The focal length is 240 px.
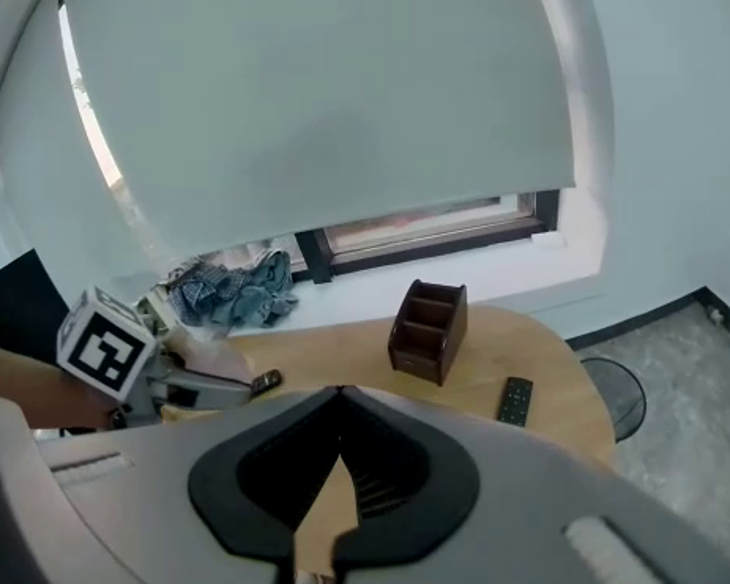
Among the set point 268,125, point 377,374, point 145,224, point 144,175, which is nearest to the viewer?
point 377,374

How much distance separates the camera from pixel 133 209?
2.479 feet

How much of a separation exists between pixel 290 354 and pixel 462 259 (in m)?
0.661

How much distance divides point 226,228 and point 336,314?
538 millimetres

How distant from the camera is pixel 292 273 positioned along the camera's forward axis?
37.77 inches

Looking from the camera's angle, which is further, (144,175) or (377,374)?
(144,175)

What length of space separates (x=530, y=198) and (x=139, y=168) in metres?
1.617

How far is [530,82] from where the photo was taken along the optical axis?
431mm

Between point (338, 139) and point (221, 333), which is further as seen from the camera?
point (221, 333)

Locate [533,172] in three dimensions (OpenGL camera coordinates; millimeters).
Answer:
(496, 330, -569)

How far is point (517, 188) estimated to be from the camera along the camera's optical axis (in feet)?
1.968

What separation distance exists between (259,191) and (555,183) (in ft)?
3.056

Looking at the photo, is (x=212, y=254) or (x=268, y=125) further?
(x=212, y=254)

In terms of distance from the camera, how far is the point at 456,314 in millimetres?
401

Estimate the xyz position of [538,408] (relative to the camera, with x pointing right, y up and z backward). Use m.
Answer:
(0.275, -0.186, -0.321)

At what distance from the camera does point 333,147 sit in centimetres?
59.9

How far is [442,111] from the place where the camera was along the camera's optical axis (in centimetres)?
51.5

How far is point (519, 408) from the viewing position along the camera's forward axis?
319mm

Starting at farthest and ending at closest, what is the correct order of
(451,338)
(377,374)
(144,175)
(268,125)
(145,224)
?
(145,224) > (144,175) > (268,125) > (377,374) > (451,338)

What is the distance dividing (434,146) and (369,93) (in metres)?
0.223

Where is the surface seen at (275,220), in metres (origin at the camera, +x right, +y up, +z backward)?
(-0.307, 0.245, -0.755)

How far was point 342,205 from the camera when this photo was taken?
702 mm

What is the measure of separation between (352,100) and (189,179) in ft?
2.100
